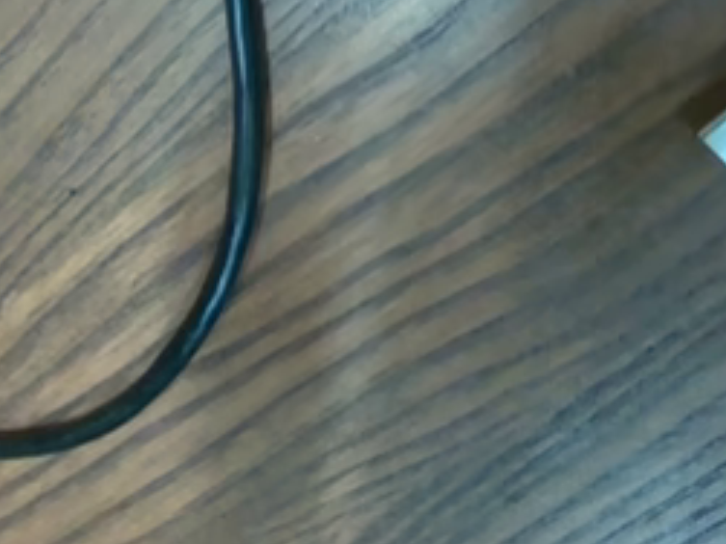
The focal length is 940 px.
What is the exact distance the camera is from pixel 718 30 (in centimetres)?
13.3

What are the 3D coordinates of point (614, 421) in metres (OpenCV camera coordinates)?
(0.040, 0.024, 0.156)

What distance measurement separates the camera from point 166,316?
6.67 inches

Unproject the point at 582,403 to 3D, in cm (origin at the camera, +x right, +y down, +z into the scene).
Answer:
(3.5, 2.1, 15.6)

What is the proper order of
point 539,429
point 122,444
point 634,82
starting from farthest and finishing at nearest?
1. point 122,444
2. point 539,429
3. point 634,82

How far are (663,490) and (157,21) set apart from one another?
0.113 metres

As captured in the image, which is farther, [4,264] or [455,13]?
[4,264]

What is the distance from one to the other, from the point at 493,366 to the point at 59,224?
81 millimetres

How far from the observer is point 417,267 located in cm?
15.5

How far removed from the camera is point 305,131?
6.00 inches

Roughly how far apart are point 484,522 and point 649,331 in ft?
0.147

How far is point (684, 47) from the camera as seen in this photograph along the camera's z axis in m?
0.135

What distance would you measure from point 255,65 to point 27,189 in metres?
0.052

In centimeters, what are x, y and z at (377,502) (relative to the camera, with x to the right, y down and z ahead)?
(0.2, 4.1, 17.1)

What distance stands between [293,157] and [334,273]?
0.021 meters

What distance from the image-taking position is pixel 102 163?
0.534 feet

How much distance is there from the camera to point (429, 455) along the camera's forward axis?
0.166 m

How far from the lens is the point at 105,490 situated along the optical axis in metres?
0.185

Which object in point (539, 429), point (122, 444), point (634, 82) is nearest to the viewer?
point (634, 82)

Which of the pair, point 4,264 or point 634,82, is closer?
point 634,82

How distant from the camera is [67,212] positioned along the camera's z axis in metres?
0.168
